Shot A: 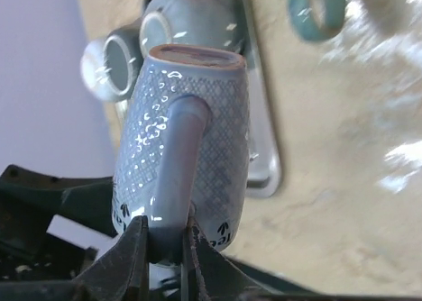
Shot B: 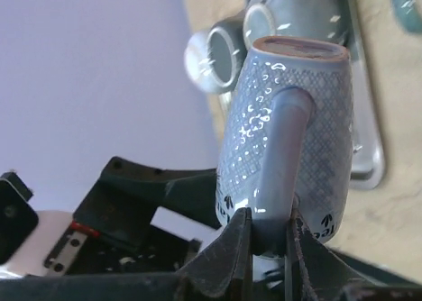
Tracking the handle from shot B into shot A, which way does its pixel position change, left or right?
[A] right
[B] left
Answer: B
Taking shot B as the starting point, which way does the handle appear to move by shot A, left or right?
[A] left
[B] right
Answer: A
